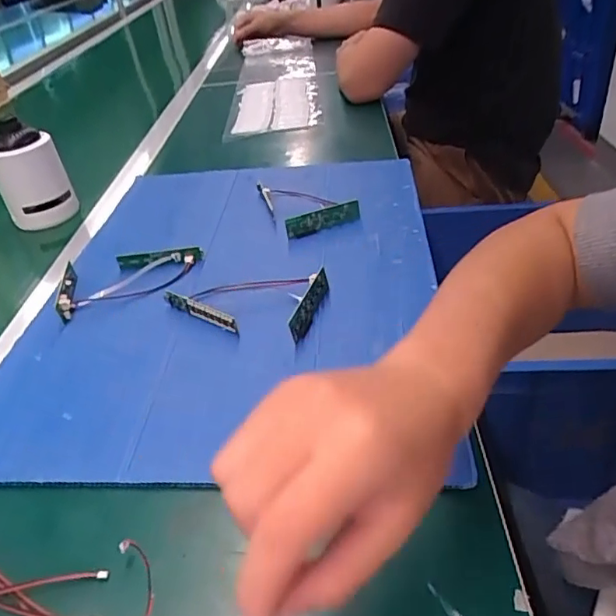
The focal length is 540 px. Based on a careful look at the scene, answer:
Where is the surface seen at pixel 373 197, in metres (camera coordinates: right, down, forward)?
(0.072, -0.121, 0.593)

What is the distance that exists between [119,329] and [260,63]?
0.839m

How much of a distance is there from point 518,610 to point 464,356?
0.127 m

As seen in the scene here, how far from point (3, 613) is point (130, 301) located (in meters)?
0.265

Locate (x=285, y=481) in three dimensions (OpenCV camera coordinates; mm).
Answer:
(-7, 58, 183)

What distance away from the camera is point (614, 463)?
74.2 centimetres

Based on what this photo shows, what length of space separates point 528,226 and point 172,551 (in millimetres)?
311

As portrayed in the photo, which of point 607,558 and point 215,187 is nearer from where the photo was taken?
point 607,558

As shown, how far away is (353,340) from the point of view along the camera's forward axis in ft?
1.433

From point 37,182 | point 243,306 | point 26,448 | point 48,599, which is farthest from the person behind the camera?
point 37,182

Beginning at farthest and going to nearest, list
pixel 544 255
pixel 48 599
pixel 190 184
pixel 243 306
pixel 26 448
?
1. pixel 190 184
2. pixel 243 306
3. pixel 26 448
4. pixel 544 255
5. pixel 48 599

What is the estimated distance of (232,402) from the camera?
0.426 metres

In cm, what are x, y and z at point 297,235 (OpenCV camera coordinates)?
(-1.1, -7.4, 55.3)

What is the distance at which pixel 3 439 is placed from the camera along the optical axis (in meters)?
0.382

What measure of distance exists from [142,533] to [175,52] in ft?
5.635

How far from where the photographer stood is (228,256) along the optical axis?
546 mm

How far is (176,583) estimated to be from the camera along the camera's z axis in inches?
11.63

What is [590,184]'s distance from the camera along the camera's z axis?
2172mm

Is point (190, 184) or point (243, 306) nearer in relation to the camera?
point (243, 306)

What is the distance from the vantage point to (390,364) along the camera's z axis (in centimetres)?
25.1

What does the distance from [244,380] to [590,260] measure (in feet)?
0.846

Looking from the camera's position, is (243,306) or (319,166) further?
(319,166)

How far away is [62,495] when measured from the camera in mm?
341
